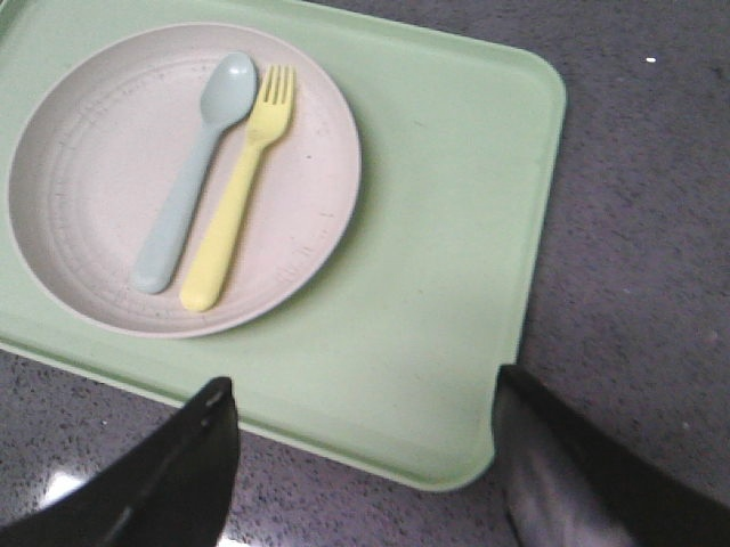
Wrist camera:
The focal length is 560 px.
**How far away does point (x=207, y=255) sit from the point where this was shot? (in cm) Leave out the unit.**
31.3

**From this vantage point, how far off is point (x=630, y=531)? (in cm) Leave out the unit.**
6.1

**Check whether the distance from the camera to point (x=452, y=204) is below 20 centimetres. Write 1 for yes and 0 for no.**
0

